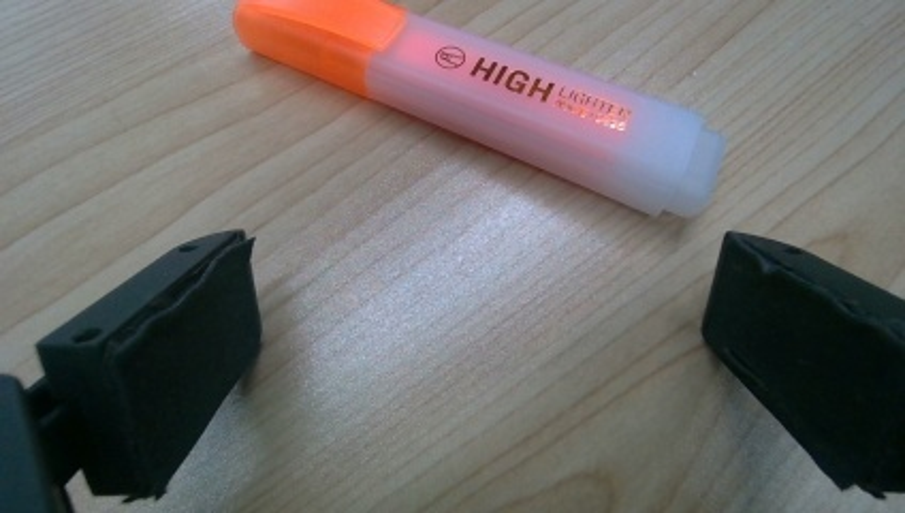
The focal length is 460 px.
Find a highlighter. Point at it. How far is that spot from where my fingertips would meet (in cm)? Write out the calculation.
Where the fingertips would meet: at (494, 283), depth ≈ 11.2 cm
Highlighter: at (481, 95), depth ≈ 10.3 cm
Forward = object depth − fingertip depth = 10.3 − 11.2 = -0.9 cm
Right of the fingertips ≈ -0.4 cm
Down from the fingertips ≈ -4.2 cm
Straight-line distance = √(forward² + right² + down²) = √((-0.9)² + (-0.4)² + (-4.2)²) = 4.3 cm
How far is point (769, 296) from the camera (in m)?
0.07
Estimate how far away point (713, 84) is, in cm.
12.2
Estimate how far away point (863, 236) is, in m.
0.10
